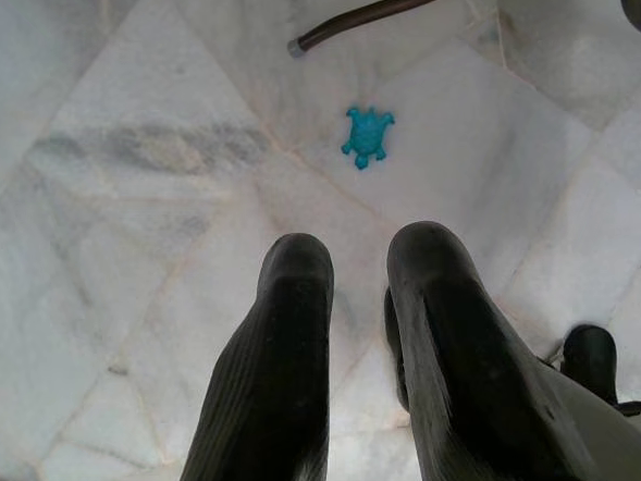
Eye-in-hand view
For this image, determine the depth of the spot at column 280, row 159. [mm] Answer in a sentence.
The depth at the spot at column 280, row 159 is 658 mm.
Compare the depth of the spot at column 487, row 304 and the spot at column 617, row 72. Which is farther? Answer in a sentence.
Seen from the camera, of the spot at column 487, row 304 and the spot at column 617, row 72 the further one is the spot at column 617, row 72.
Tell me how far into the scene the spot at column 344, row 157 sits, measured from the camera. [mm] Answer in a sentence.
The range from the camera to the spot at column 344, row 157 is 646 mm.
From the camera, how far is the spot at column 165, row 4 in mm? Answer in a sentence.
The z-distance from the camera to the spot at column 165, row 4 is 693 mm.
